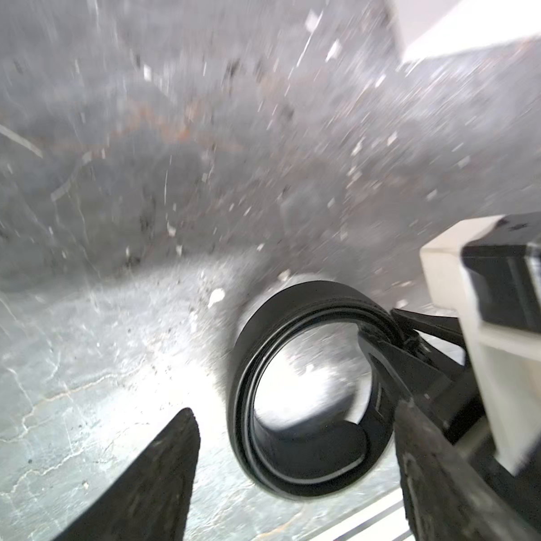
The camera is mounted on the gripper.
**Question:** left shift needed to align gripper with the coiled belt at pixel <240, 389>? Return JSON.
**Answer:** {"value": true}

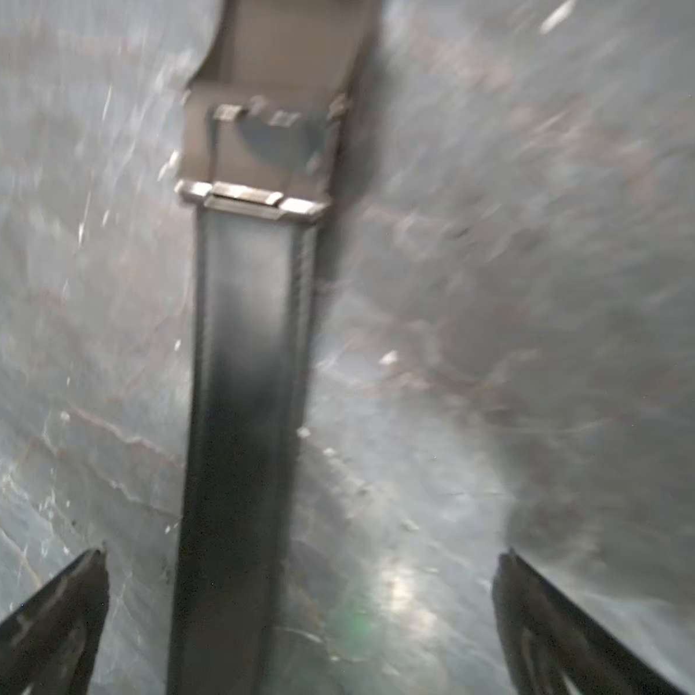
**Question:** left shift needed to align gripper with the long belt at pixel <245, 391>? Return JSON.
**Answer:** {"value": true}

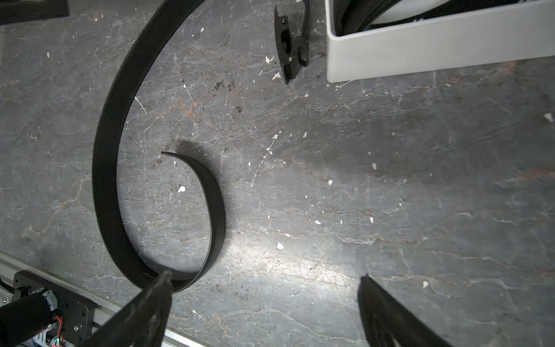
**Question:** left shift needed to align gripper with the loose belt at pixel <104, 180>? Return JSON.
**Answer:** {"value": true}

